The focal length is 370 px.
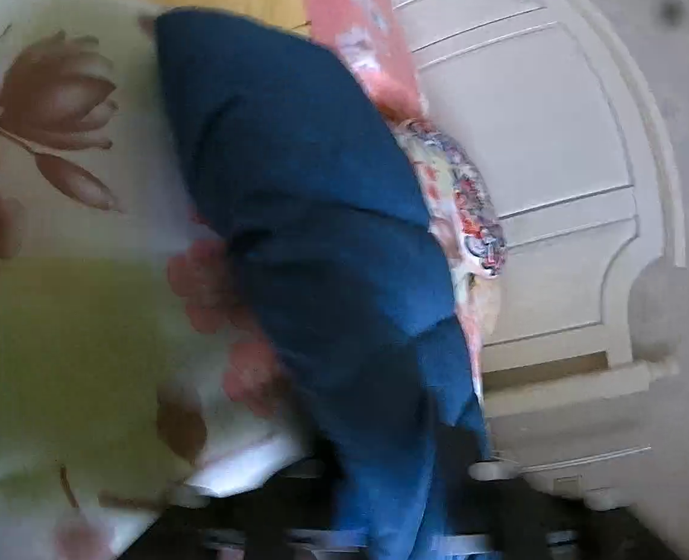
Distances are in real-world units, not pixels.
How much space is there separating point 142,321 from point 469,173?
2.852 ft

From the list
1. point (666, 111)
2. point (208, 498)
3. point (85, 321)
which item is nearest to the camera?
point (208, 498)

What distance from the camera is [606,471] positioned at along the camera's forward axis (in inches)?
30.17

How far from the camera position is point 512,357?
2.998ft

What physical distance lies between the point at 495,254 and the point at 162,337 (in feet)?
2.413

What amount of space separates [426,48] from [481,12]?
234 mm

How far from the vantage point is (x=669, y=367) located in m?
0.674

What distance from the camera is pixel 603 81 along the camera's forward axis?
74.5 centimetres

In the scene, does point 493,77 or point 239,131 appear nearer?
point 239,131

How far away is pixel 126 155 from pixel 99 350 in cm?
7.6

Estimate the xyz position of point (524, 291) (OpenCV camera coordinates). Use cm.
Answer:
(47.1, 2.5, 89.9)

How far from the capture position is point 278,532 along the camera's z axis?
6.0cm

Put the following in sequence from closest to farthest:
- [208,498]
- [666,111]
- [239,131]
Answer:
[208,498], [239,131], [666,111]

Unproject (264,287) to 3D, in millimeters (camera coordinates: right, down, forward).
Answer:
(-26, 2, 118)

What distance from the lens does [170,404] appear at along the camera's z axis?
117 mm

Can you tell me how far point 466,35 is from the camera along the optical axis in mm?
965

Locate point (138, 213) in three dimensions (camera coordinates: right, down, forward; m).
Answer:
(-0.081, -0.027, 0.128)

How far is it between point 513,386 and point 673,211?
66.4 cm

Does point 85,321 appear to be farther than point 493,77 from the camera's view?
No

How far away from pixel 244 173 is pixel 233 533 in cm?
10.8

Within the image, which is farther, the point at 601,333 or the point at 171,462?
the point at 601,333

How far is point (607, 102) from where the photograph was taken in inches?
29.44

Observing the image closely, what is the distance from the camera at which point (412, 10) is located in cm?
106.6
